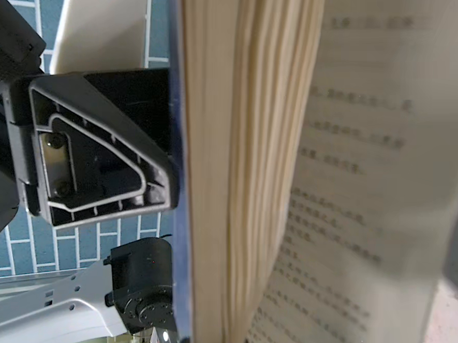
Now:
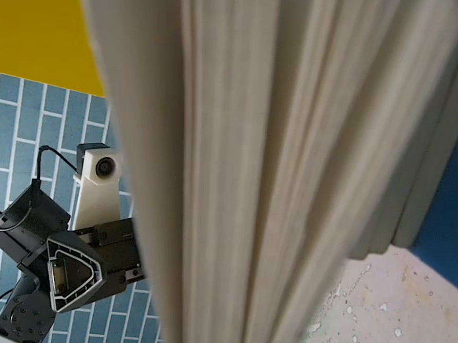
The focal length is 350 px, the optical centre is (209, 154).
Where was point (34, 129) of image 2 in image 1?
out of view
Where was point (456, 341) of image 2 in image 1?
out of view
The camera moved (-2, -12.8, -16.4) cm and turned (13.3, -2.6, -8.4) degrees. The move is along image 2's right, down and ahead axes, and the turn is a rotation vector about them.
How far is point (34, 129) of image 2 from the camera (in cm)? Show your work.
Match in image 1: out of view, so can't triangulate
Estimated depth ≈ 68.3 cm
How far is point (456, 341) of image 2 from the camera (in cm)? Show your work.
Match in image 1: out of view, so can't triangulate
Estimated depth ≈ 25.1 cm
